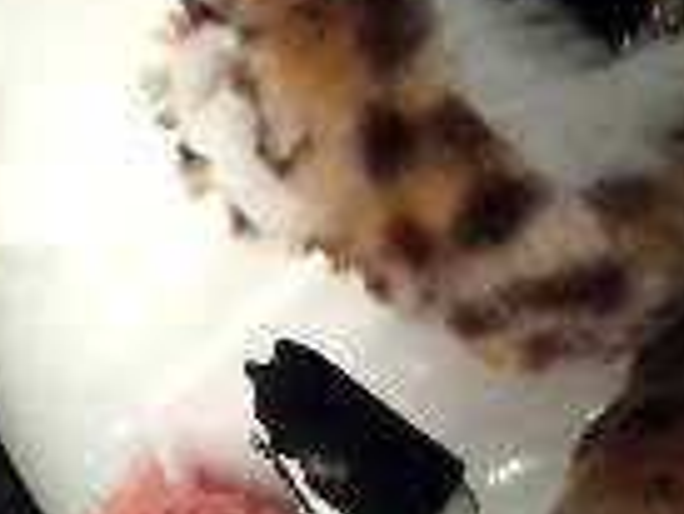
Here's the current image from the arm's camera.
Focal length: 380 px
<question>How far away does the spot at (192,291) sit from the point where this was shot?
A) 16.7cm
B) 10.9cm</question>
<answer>B</answer>
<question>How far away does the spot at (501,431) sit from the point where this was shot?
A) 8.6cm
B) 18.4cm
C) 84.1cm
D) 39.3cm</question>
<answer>A</answer>
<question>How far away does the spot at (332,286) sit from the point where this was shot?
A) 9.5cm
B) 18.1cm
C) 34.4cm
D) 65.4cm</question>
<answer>A</answer>
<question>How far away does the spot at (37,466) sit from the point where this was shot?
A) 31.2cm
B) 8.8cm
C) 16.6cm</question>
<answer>C</answer>
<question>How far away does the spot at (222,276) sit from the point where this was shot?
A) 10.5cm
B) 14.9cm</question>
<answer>A</answer>
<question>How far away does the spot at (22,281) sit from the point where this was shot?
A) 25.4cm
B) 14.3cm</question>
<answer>B</answer>
